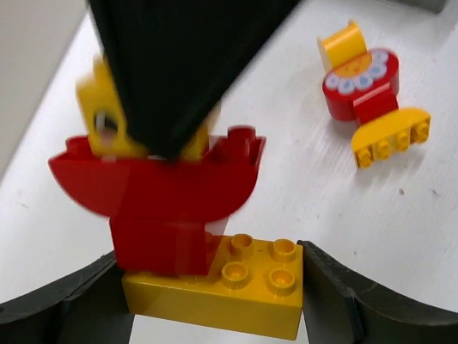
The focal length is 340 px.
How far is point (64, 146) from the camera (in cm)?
46.4
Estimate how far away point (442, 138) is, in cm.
30.3
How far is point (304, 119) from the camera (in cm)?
35.0
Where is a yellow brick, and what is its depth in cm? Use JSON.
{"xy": [250, 292], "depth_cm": 11.2}
